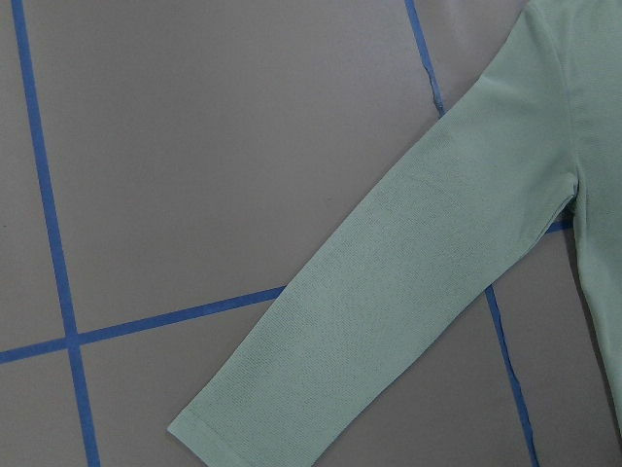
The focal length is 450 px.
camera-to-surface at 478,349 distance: 45.9 centimeters
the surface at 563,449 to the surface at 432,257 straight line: 23.5 centimeters
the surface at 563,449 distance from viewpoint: 45.8 centimeters
